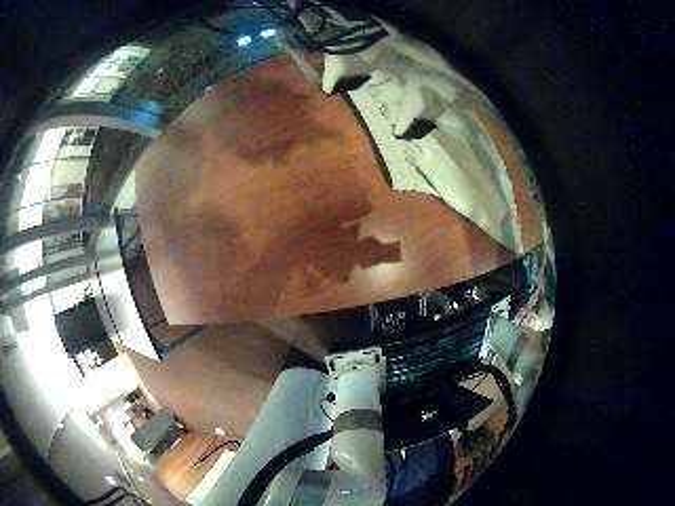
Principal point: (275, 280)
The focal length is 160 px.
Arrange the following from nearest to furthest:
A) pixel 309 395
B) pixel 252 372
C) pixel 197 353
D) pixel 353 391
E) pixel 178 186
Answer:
pixel 353 391 < pixel 178 186 < pixel 309 395 < pixel 252 372 < pixel 197 353

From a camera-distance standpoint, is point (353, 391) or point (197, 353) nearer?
point (353, 391)

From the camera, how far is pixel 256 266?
29.3cm

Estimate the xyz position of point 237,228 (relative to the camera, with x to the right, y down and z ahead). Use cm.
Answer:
(-7.1, -9.9, 28.8)

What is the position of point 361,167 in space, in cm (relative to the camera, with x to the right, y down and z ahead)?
(13.4, -17.4, 18.9)

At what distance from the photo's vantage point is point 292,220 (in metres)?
0.25

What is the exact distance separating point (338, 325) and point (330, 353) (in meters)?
0.74

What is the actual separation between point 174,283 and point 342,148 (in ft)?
1.61

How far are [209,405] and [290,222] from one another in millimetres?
2946

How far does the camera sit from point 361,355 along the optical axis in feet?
0.99

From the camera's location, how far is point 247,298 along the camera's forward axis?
0.32m

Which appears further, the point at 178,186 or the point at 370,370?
the point at 178,186

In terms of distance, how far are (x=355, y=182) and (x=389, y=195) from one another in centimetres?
5.5

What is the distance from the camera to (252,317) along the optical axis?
0.33 metres

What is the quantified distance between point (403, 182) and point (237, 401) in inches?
92.20

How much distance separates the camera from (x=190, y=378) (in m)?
1.92

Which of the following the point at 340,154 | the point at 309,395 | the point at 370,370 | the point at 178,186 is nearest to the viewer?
the point at 340,154

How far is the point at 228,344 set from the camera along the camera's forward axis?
1.40 m

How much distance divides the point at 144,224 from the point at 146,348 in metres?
0.66

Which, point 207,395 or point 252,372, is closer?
point 252,372

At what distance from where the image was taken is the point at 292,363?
1.20 meters

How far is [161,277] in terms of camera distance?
41.6 centimetres

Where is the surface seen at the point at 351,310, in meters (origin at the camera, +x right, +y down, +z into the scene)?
(0.489, 0.194, 0.937)
